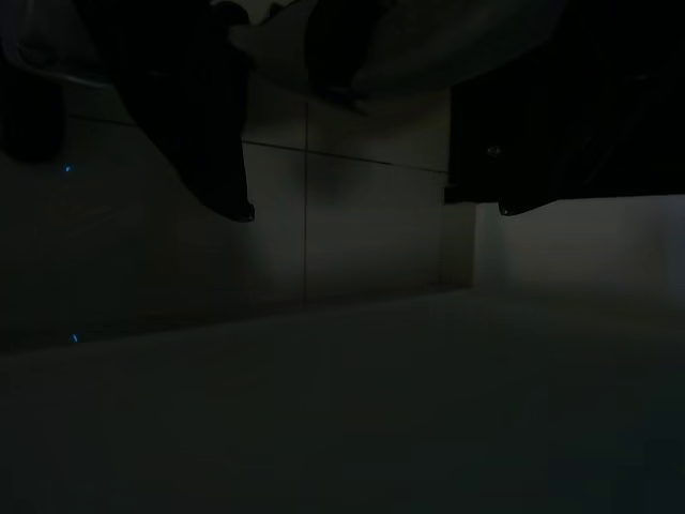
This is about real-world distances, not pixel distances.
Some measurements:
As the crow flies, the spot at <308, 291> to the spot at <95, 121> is 385 mm.
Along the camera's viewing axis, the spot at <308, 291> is 713 mm out.
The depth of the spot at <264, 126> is 647 mm.
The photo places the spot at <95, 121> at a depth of 507 mm.
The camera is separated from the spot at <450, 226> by 876 mm.
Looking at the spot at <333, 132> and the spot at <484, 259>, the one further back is the spot at <484, 259>.
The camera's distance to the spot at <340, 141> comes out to 726 mm.
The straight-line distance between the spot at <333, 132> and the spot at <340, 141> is 21 mm.
